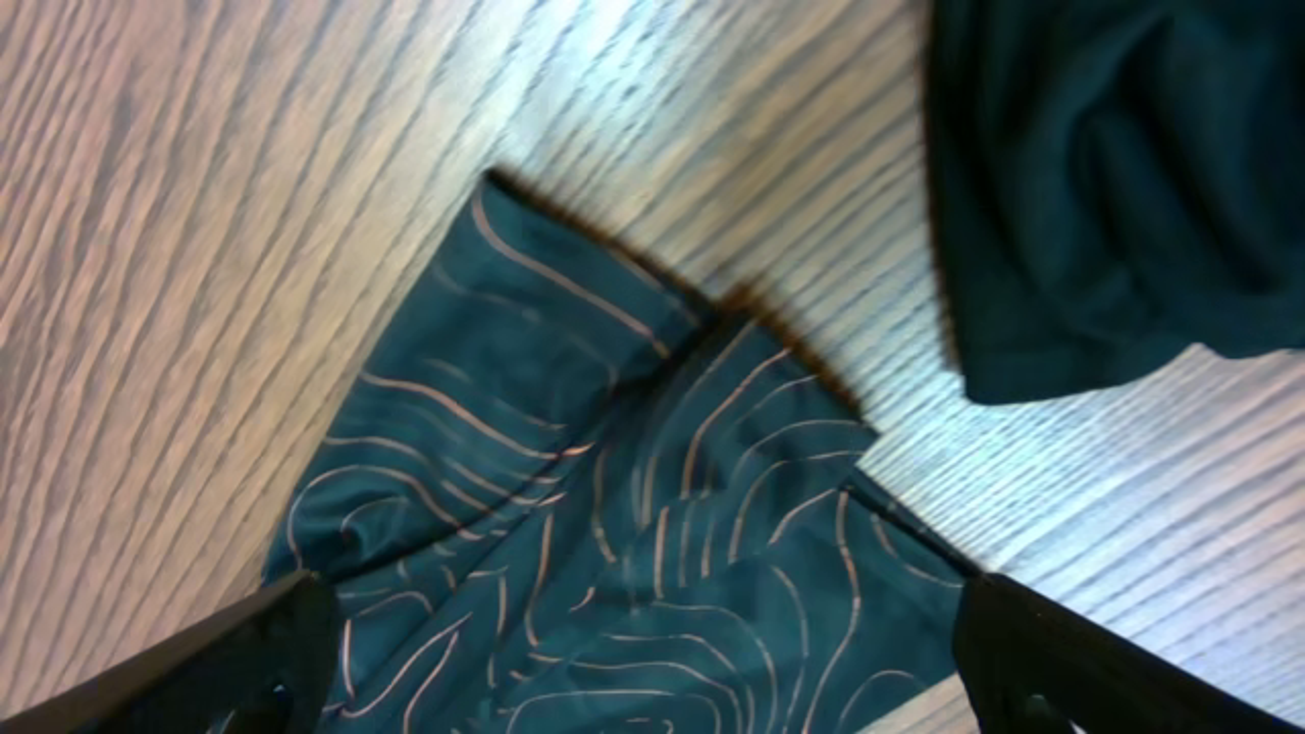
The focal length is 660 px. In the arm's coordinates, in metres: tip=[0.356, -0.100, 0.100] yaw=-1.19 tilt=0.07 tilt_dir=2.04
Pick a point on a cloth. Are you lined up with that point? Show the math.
Cloth: pixel (586, 529)
Going straight down, the gripper lands at: (675, 336)
Offset right in the picture ≈ -0.024 m
Offset up in the picture ≈ -0.055 m
Picture right, in the arm's axes = (cos(yaw), sin(yaw)) = (cos(-1.19), sin(-1.19)) = (0.372, -0.928)
Picture up, in the arm's axes = (-sin(yaw), cos(yaw)) = (0.928, 0.372)
Move = offset right × picture right + offset up × picture up = -0.024 × (0.372, -0.928) + (-0.055) × (0.928, 0.372) = (-0.060, 0.002) m
Goal = tip + move = (0.356, -0.100) + (-0.060, 0.002) = (0.296, -0.098) m
Distance to move = √((-0.060)² + 0.002²) = 0.060 m
Lined up (within 0.02 m)? 0.060 ≥ 0.02, so no
